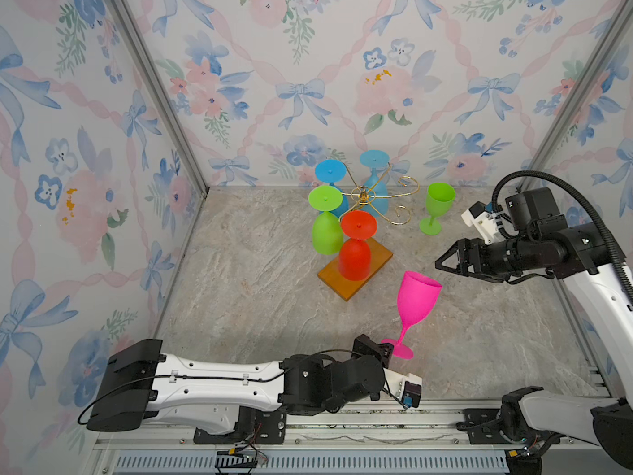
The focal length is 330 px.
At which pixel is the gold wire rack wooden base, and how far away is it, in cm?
(368, 193), 78.3 cm
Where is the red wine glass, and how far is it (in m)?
(356, 226), 0.693 m
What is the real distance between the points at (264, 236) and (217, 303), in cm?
25.9
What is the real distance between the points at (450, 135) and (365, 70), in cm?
36.0
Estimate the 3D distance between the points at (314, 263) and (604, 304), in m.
0.738
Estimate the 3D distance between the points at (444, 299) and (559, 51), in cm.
73.7
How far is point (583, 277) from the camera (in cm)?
44.3
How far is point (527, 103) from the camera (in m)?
1.011
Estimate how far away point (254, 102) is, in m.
1.009
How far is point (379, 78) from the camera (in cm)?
95.5
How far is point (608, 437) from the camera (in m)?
0.442
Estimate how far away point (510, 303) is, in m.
0.953
